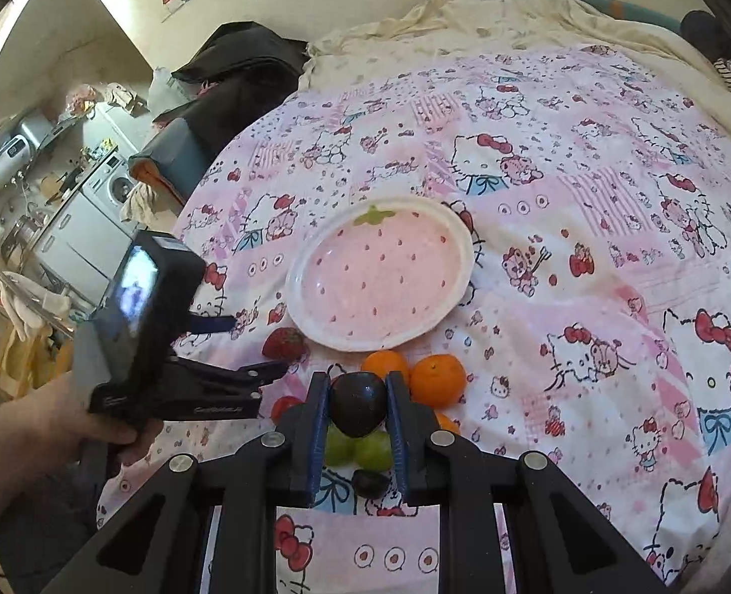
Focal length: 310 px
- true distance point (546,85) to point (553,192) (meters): 0.355
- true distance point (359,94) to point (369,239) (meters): 0.571
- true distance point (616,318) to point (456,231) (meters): 0.179
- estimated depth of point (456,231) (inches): 11.9
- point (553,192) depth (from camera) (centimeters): 27.6
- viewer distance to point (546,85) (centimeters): 41.2
